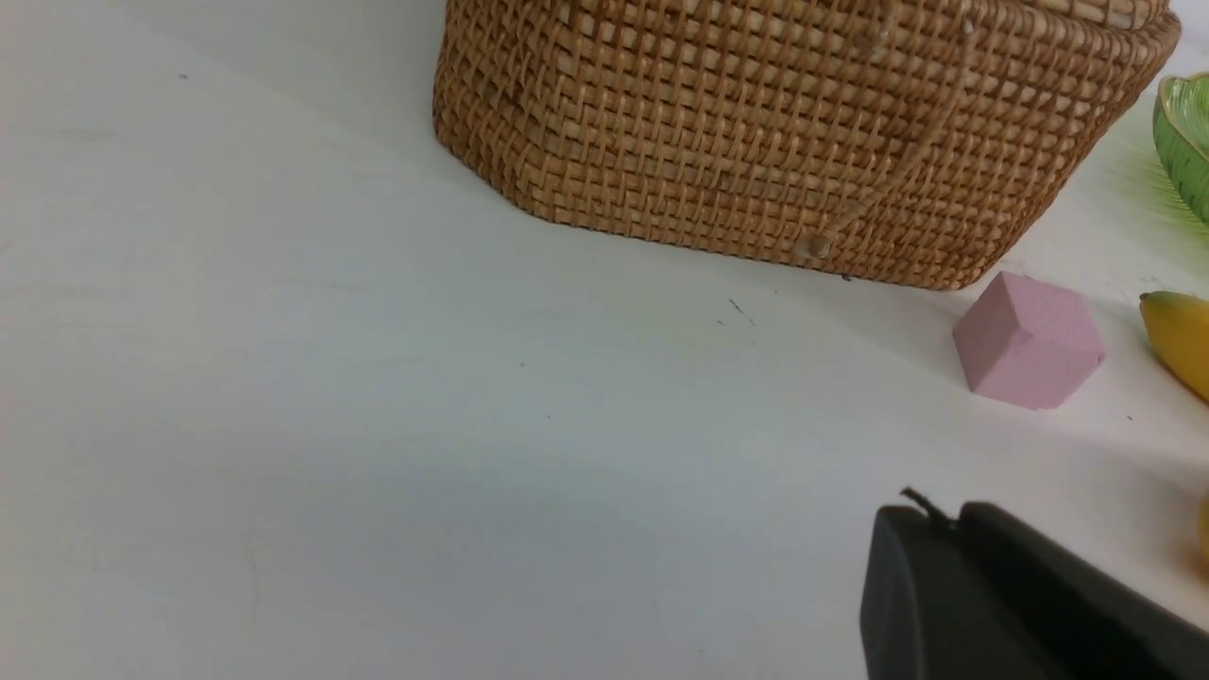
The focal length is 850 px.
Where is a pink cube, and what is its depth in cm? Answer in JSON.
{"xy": [1030, 348], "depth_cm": 31.0}
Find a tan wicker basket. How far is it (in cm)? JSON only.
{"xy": [833, 135], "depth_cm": 30.3}
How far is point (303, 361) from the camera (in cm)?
24.8
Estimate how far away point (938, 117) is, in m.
0.29
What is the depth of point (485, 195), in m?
0.33
